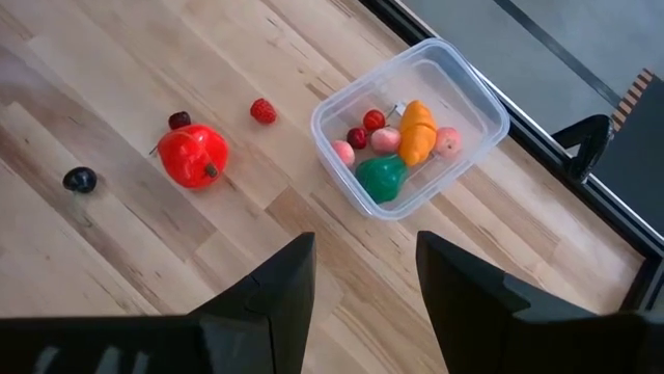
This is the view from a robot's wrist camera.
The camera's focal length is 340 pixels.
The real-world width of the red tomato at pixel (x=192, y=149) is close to 2 inches.
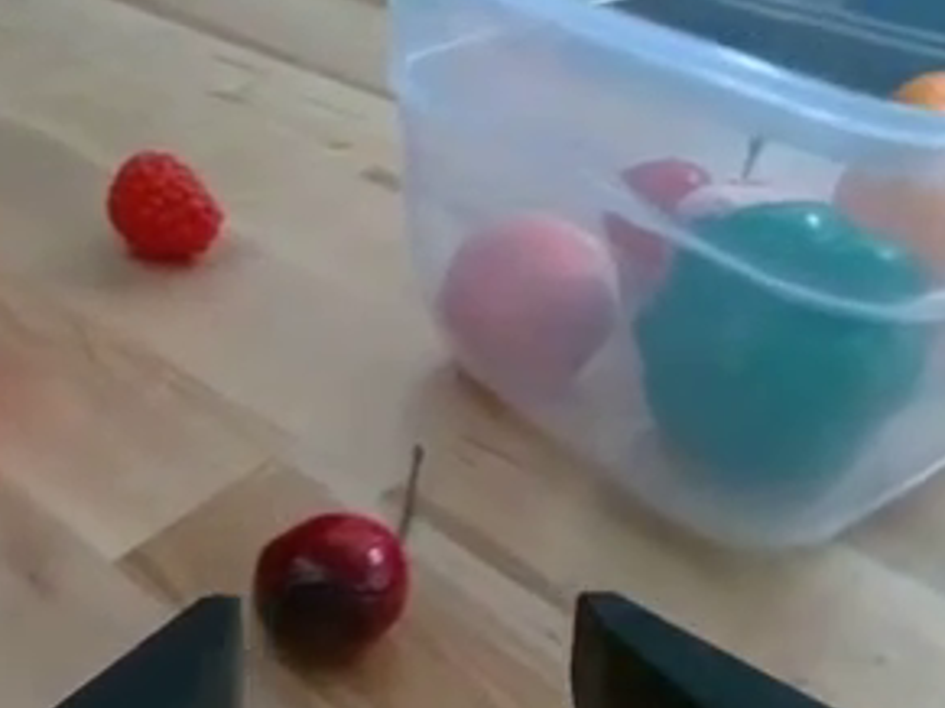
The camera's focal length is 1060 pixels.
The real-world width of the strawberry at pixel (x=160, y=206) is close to 1 inch.
